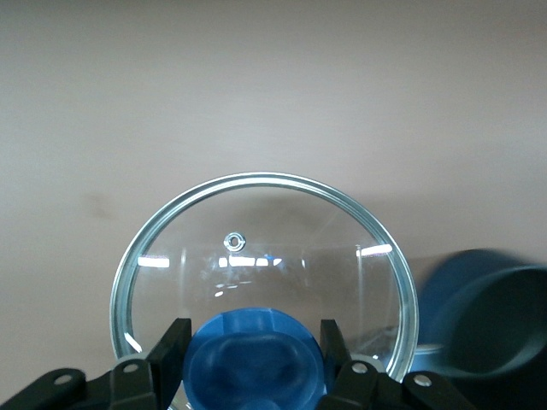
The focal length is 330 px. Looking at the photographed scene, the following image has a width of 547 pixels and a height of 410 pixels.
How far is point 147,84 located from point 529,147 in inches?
16.61

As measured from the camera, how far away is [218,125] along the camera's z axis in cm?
36.6

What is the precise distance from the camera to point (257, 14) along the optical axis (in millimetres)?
352

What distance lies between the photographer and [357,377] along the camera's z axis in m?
0.11

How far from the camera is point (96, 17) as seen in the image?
0.36 m

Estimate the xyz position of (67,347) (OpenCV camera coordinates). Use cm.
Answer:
(-25.8, 17.1, 40.5)

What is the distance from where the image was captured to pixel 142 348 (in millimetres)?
199

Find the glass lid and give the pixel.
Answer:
(266, 283)

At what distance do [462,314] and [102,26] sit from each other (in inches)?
20.38

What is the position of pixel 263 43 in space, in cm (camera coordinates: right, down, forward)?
(-1.4, -17.9, 35.6)

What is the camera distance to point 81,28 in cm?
35.9

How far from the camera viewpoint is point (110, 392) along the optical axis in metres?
0.10

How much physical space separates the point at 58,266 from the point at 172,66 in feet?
0.89

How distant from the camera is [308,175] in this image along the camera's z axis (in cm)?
37.0

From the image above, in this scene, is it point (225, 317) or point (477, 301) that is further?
point (477, 301)

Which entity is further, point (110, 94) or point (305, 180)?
point (110, 94)

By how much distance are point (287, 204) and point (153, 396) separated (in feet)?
0.91

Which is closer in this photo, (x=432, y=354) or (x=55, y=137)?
(x=432, y=354)
